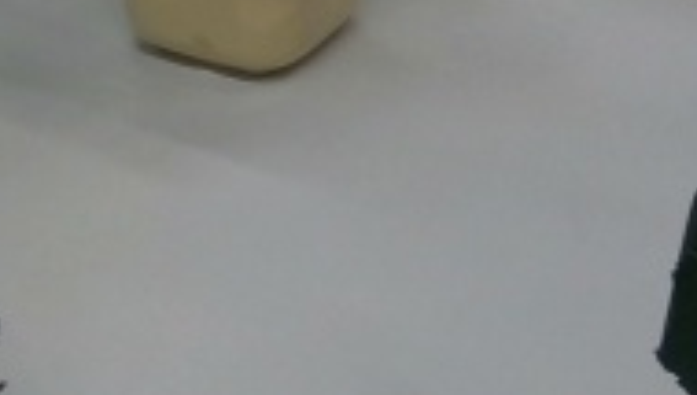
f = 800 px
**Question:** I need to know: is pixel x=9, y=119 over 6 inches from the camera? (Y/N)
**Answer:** Y

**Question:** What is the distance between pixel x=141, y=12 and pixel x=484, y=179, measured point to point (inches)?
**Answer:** 6

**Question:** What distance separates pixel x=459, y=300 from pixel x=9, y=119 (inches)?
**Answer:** 7

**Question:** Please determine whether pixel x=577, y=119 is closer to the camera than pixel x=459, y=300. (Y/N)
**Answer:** N

